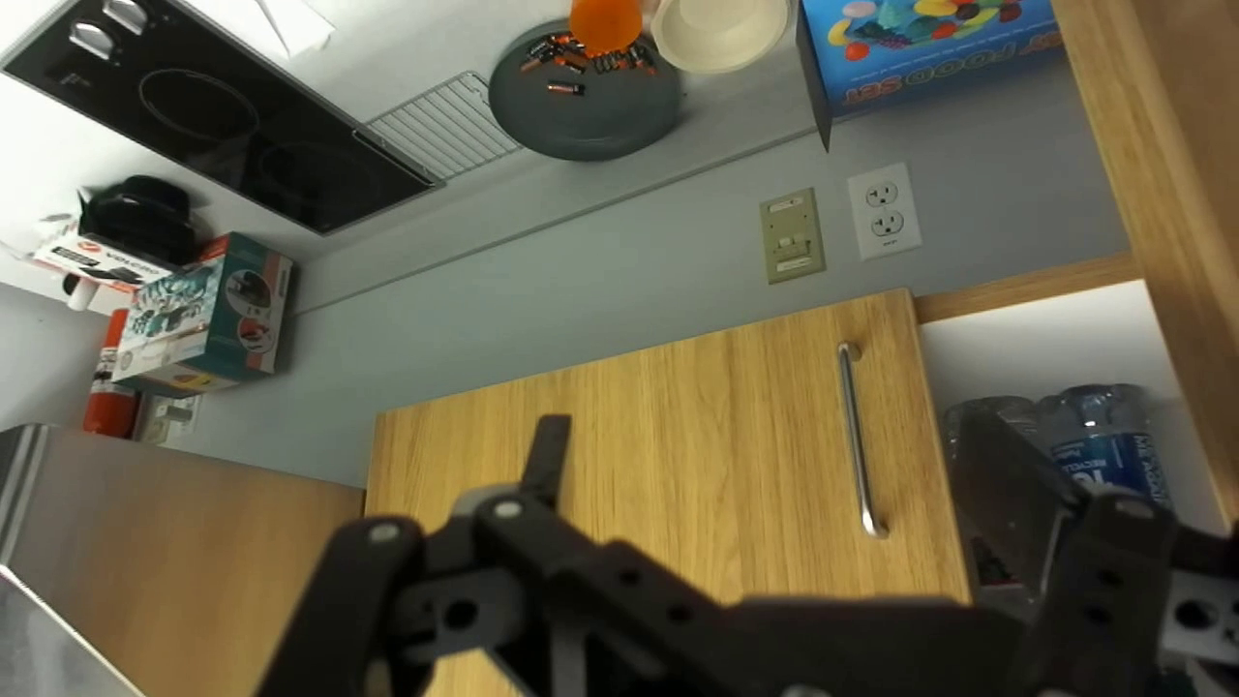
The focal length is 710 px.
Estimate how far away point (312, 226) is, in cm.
127.3
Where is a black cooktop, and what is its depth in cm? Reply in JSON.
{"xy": [131, 59], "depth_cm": 89.5}
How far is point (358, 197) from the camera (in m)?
1.190
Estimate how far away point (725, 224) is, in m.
0.942
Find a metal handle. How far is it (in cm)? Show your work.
Location: (849, 354)
Endpoints: (845, 341), (876, 537)
Size in pixels = √((876 − 845)² + (537 − 341)²) = 198 px
Real size ≈ 10.6 cm
Depth = focal length × real size / size in pixels = 710 × 10.6 / 198 = 38.0 cm
